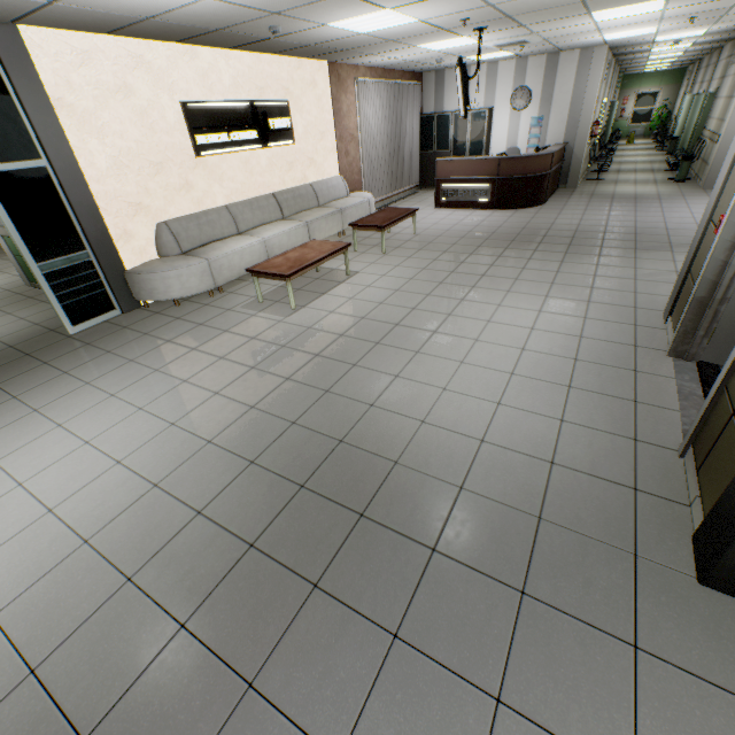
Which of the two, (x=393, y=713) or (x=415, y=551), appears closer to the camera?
(x=393, y=713)

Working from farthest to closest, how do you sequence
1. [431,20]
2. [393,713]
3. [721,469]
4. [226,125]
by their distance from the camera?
[226,125] → [431,20] → [721,469] → [393,713]

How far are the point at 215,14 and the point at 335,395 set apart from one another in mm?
4606

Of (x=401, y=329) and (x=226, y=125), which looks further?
(x=226, y=125)

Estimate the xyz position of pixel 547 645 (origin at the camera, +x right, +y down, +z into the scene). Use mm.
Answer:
(854, 1323, 1746)

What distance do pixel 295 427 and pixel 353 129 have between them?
8943mm

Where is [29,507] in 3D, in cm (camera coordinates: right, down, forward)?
(-245, 101, 267)

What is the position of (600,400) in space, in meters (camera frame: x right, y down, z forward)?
(1.99, 0.28, 3.15)

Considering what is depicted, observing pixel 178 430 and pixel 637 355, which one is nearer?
pixel 178 430

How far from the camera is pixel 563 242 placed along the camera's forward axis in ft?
22.4

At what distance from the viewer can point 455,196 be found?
9.73m

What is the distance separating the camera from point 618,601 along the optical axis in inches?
74.0

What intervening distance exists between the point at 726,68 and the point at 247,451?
54.5 feet

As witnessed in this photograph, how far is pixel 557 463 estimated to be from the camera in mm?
2631

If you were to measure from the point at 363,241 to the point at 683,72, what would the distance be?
2582cm

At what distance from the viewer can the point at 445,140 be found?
11734mm

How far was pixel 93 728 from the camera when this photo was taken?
162 centimetres

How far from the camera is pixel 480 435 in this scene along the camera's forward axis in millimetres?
2912

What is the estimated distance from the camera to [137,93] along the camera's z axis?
16.7ft

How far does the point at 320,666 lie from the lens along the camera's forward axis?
5.73 ft

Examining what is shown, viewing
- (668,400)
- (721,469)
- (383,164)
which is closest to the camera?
(721,469)

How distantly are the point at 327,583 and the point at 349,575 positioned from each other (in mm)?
127

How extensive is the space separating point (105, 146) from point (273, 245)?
103 inches
